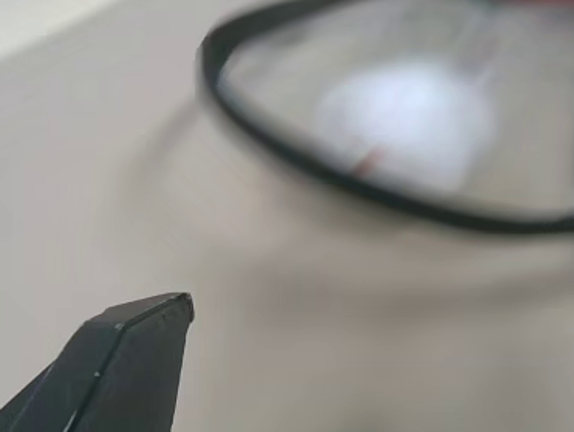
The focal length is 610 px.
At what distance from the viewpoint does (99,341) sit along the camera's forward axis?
0.074 m

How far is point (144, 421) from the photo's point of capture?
0.078m

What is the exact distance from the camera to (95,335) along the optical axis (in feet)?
0.246

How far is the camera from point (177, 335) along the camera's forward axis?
0.097 m

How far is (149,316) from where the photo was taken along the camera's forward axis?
0.277ft

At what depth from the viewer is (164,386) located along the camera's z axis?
8.9 cm
